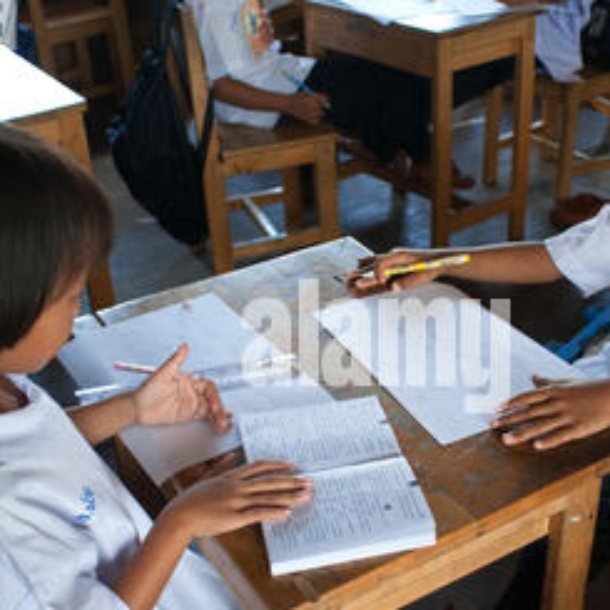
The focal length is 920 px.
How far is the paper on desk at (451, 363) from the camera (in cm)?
121.9
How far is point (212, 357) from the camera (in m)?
1.232
